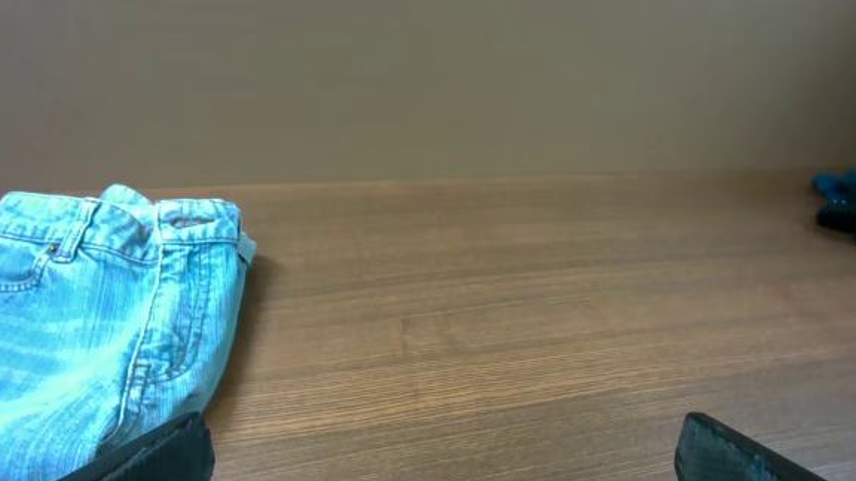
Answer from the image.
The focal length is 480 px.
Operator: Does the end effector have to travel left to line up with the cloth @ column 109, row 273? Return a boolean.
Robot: True
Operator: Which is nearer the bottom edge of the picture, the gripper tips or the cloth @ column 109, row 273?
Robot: The gripper tips
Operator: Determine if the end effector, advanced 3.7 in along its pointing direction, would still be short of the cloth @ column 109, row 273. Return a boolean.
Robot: True
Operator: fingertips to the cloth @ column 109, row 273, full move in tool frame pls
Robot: 9.4 in left, 3.1 in down and 9.0 in forward
